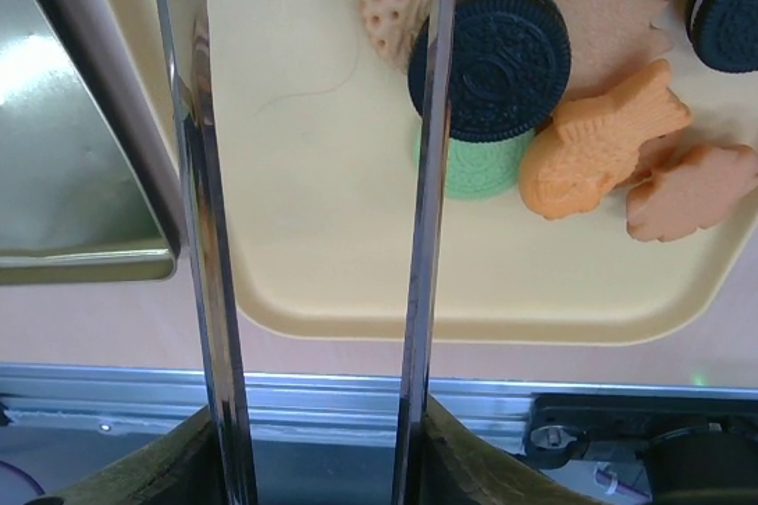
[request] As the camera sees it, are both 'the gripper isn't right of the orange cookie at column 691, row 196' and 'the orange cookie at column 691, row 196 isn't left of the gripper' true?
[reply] yes
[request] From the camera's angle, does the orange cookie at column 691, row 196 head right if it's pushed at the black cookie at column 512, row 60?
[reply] no
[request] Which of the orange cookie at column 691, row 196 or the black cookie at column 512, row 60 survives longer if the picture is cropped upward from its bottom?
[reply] the black cookie
